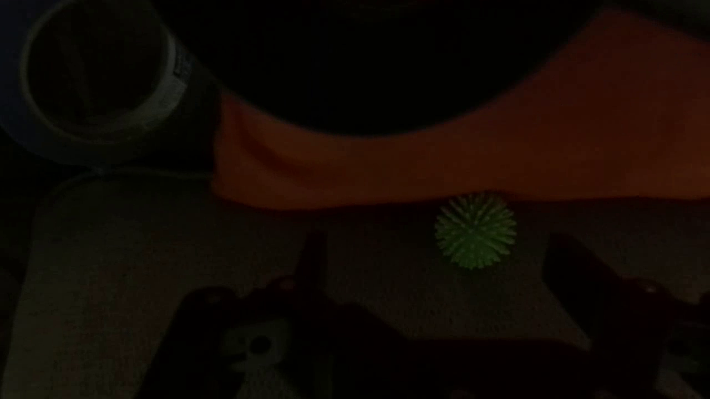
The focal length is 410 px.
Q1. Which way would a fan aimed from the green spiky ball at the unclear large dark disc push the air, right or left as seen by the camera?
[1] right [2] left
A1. [2] left

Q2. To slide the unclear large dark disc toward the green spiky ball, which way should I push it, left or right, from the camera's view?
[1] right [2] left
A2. [1] right

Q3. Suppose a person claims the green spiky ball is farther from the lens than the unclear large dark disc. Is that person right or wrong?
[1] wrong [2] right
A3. [2] right

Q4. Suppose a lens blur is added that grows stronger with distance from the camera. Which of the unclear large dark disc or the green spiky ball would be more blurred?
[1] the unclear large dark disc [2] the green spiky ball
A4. [2] the green spiky ball

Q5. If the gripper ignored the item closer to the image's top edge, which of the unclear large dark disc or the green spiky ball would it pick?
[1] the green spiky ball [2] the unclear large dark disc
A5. [1] the green spiky ball

